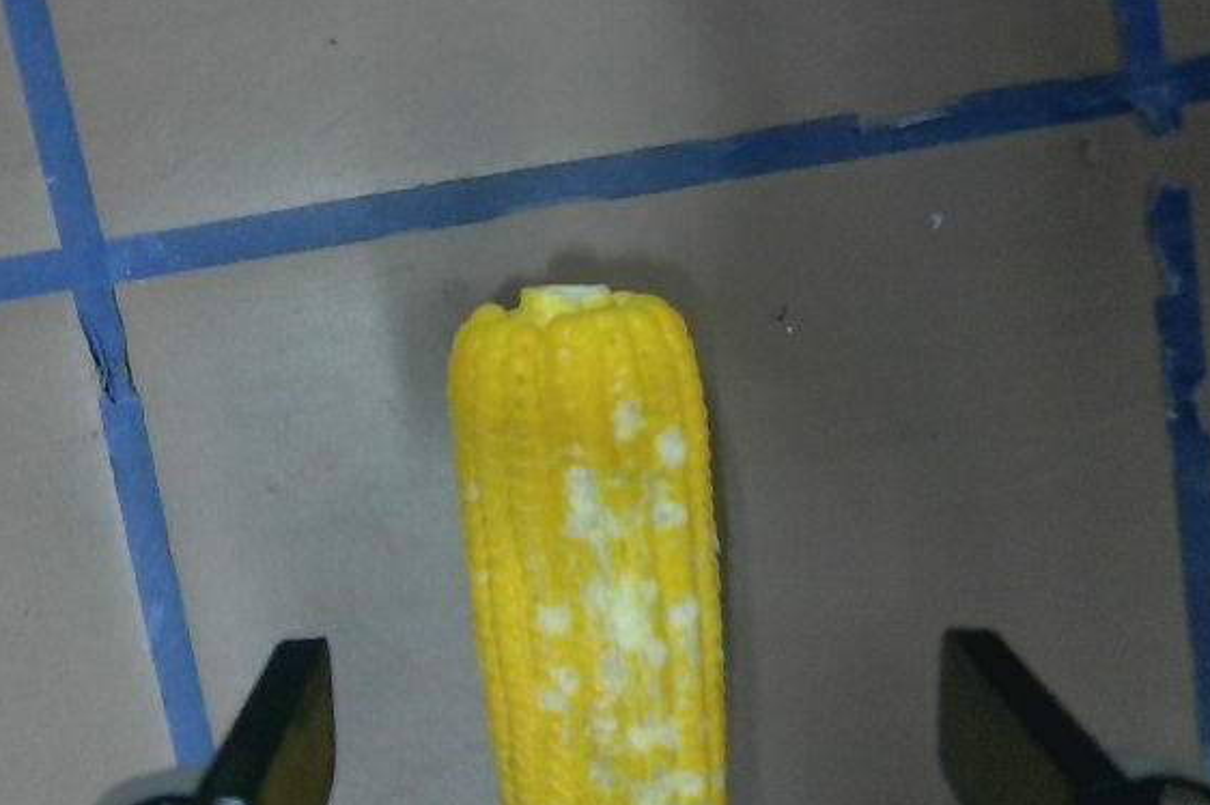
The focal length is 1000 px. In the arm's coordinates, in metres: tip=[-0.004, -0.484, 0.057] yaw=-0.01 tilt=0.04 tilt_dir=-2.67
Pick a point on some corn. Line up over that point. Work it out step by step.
Corn: pixel (575, 392)
Going straight down, the gripper lands at: (622, 594)
Offset right in the picture ≈ -0.008 m
Offset up in the picture ≈ 0.037 m
Picture right, in the arm's axes = (cos(yaw), sin(yaw)) = (cos(-0.01), sin(-0.01)) = (1.000, -0.010)
Picture up, in the arm's axes = (-sin(yaw), cos(yaw)) = (0.010, 1.000)
Move = offset right · picture right + offset up · picture up = -0.008 · (1.000, -0.010) + 0.037 · (0.010, 1.000) = (-0.008, 0.037) m
Target = tip + move = (-0.004, -0.484) + (-0.008, 0.037) = (-0.012, -0.447) m
Length of the move = √((-0.008)² + 0.037²) = 0.038 m
Lined up before the move (within 0.02 m)? 0.038 ≥ 0.02, so no
